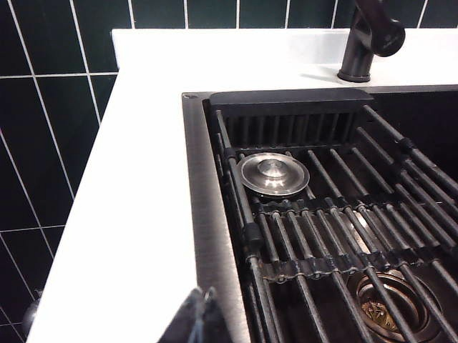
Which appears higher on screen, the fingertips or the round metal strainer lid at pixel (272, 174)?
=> In the photo, the round metal strainer lid at pixel (272, 174) appears higher than the fingertips.
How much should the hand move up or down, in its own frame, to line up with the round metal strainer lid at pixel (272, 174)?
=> The up/down move of the end effector in its own frame that lines it up with the round metal strainer lid at pixel (272, 174) is 10.1 cm down.
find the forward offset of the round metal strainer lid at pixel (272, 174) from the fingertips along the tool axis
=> The round metal strainer lid at pixel (272, 174) is 25.5 cm ahead.
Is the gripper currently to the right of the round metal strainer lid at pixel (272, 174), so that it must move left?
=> no
